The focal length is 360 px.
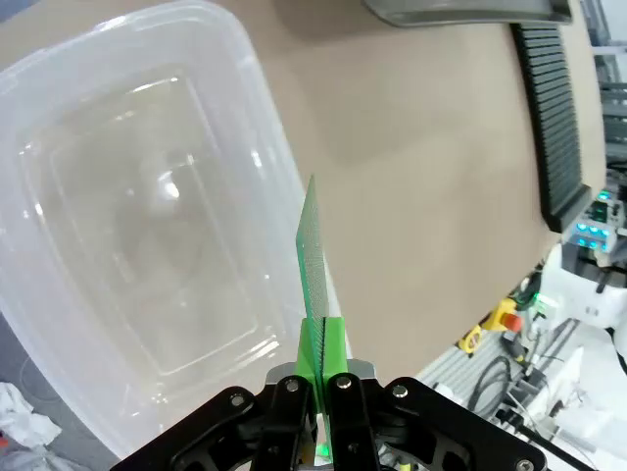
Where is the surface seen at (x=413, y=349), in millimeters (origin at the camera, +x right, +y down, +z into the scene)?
(143, 155, 475)

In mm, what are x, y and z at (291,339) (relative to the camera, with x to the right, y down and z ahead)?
(-24, 107, 377)

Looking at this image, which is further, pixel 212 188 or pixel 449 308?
pixel 449 308

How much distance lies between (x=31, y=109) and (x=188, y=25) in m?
0.152

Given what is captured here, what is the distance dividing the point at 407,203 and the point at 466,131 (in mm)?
142

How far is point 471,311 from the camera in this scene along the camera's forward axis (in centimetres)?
52.2

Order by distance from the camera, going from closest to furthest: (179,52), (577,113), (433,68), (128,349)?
1. (179,52)
2. (128,349)
3. (433,68)
4. (577,113)

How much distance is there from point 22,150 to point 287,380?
28.0 cm

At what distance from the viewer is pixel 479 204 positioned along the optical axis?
47.5 cm

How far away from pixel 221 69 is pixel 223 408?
21.4cm

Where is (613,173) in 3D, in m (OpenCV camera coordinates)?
(2.113, -0.474, 1.821)

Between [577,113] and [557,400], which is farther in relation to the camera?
[557,400]

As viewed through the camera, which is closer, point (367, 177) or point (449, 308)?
point (367, 177)

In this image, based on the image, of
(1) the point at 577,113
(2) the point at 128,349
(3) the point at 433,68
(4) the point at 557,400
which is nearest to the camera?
(2) the point at 128,349

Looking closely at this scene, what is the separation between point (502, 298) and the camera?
56.2 centimetres

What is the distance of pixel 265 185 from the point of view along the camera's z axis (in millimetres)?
326

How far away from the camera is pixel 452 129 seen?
41.9 centimetres

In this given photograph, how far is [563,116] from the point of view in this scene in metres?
0.524

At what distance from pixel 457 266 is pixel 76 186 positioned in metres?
0.469

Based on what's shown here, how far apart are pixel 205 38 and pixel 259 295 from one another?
238 mm

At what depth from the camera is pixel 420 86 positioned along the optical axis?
38.2 centimetres

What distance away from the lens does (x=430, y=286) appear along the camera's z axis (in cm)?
46.0

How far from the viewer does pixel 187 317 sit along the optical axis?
0.317 meters
